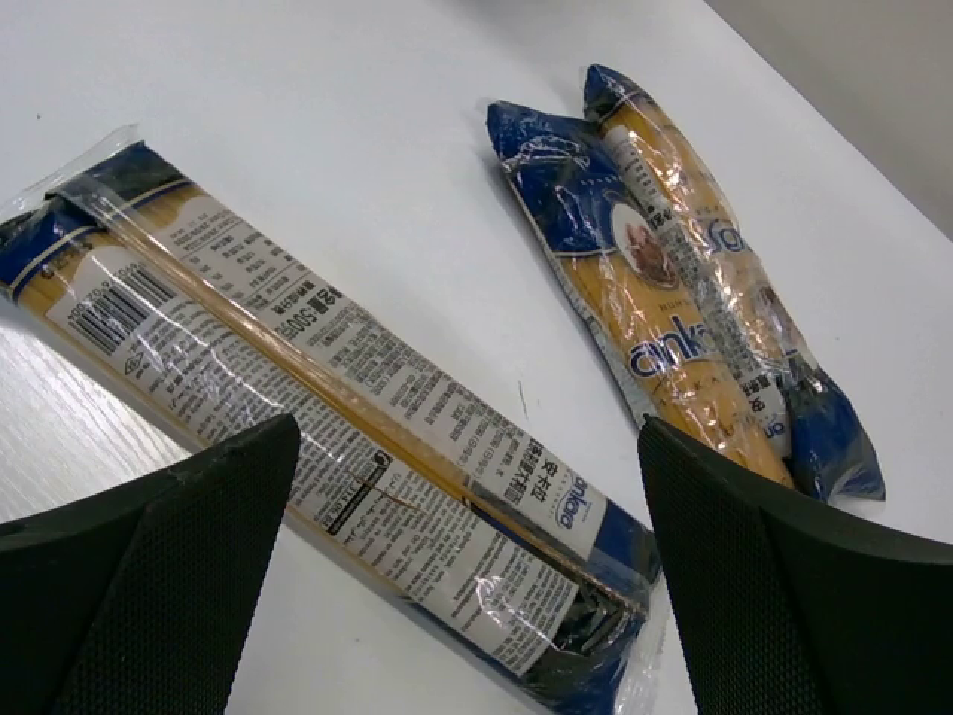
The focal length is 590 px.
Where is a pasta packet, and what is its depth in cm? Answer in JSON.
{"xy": [809, 420], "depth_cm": 28.1}
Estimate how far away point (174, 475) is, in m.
0.102
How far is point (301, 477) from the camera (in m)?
0.200
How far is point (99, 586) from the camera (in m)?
0.075
